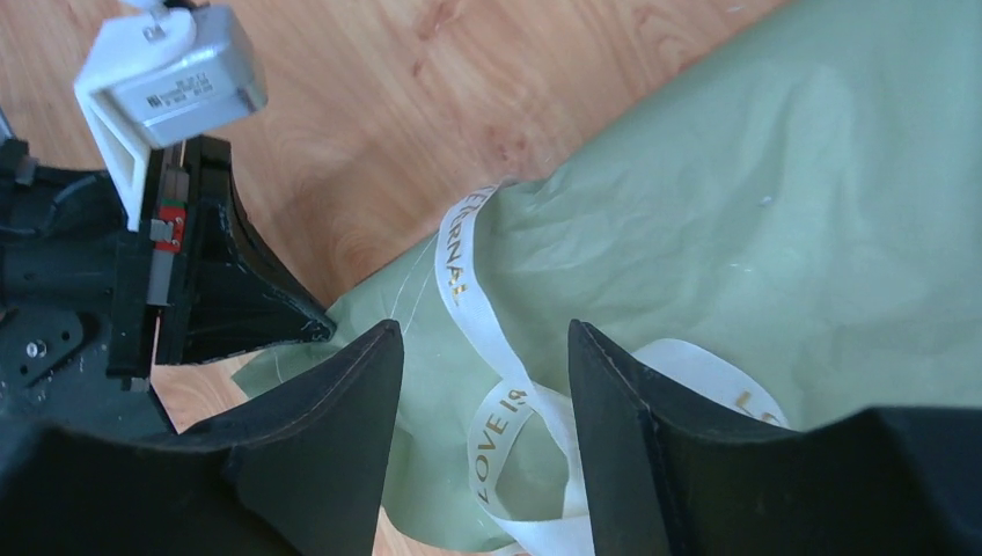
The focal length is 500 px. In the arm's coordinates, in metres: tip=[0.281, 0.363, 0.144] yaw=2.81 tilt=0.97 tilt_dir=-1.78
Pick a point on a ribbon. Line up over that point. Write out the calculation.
Ribbon: at (455, 271)
Spot straight below the gripper: (498, 329)
Offset right in the image ≈ -0.018 m
Offset up in the image ≈ 0.025 m
Image right, in the arm's axes = (cos(yaw), sin(yaw)) = (cos(2.81), sin(2.81)) = (-0.946, 0.326)
Image up, in the arm's axes = (-sin(yaw), cos(yaw)) = (-0.326, -0.946)
Move = offset right × image right + offset up × image up = -0.018 × (-0.946, 0.326) + 0.025 × (-0.326, -0.946) = (0.009, -0.030) m
Goal = tip + move = (0.281, 0.363) + (0.009, -0.030) = (0.290, 0.333) m
Distance to move = √(0.009² + (-0.030)²) = 0.031 m
Lined up before the move (within 0.02 m)? 0.031 ≥ 0.02, so no
